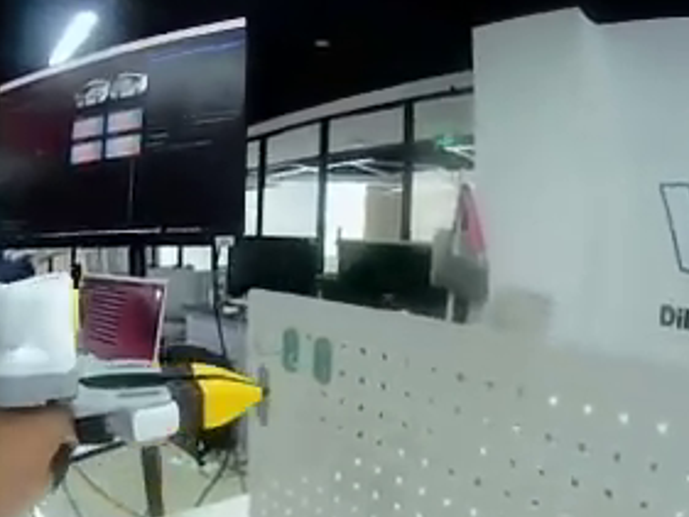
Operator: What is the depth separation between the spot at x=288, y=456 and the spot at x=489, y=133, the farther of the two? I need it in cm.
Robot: That's about 239.8 centimeters.
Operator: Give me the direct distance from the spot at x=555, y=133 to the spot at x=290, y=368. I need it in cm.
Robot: About 259.6 centimeters, straight-line.
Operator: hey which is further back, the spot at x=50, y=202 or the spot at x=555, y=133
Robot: The spot at x=555, y=133 lies farther out.
